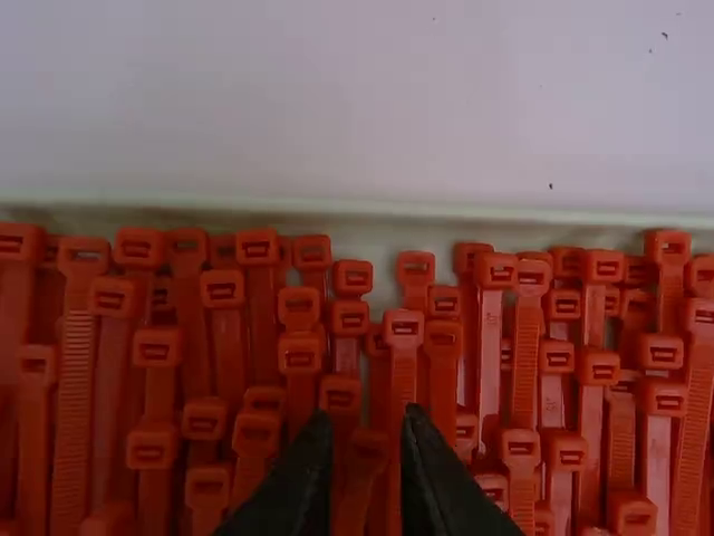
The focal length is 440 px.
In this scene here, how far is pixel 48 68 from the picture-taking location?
0.106m

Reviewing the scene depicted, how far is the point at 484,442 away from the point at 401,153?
3.02 inches

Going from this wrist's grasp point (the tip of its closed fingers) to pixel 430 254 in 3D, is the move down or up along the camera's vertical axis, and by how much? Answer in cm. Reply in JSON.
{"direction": "up", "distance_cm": 3.9}

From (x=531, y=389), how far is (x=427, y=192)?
5.7cm

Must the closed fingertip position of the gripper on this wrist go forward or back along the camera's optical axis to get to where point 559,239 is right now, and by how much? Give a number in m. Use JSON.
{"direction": "forward", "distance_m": 0.019}

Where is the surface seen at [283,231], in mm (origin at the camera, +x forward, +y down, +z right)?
(105, -10, -20)

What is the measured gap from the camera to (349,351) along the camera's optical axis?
10.2 centimetres

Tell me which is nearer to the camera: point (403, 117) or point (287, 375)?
point (287, 375)

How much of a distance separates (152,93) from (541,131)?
10.6cm

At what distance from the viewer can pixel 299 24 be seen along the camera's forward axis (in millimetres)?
117

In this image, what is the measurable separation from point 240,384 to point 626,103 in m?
0.135

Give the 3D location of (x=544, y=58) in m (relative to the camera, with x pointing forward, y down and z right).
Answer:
(0.127, -0.063, 0.052)

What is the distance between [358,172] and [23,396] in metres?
0.090

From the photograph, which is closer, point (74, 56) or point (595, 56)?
point (74, 56)

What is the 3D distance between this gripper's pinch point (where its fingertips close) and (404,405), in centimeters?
1.0

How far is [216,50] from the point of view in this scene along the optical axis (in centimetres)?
11.3

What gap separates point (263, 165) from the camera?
112 mm

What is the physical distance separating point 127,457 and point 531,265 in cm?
9.9

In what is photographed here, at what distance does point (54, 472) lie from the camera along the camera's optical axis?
9.0 centimetres

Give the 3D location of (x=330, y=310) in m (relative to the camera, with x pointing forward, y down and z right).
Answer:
(0.102, 0.009, -0.008)

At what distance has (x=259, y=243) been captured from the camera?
0.324 ft

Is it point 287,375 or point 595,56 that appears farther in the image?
point 595,56

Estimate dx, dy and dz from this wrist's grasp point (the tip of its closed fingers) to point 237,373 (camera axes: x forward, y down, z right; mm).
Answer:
(2, -12, -29)

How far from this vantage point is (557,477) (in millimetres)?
104

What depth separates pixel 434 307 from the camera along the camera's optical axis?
107mm
